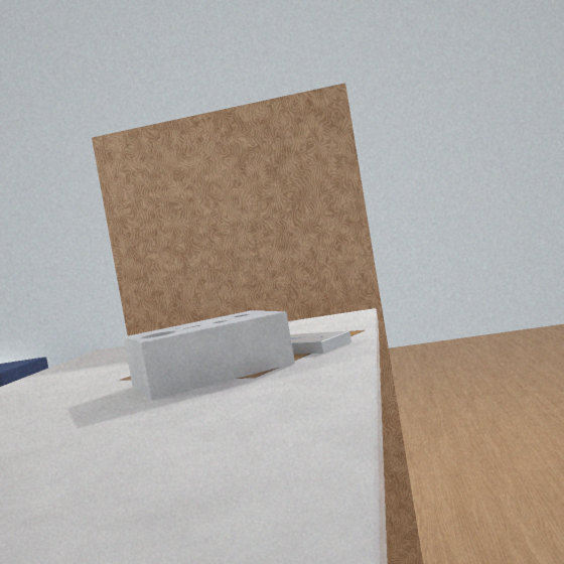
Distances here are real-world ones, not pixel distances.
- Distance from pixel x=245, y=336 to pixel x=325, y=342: 11.7 cm
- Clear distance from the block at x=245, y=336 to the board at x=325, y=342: 0.7 cm
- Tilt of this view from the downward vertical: 88 deg
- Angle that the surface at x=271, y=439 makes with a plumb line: 90 deg
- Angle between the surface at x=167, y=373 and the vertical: 0 deg
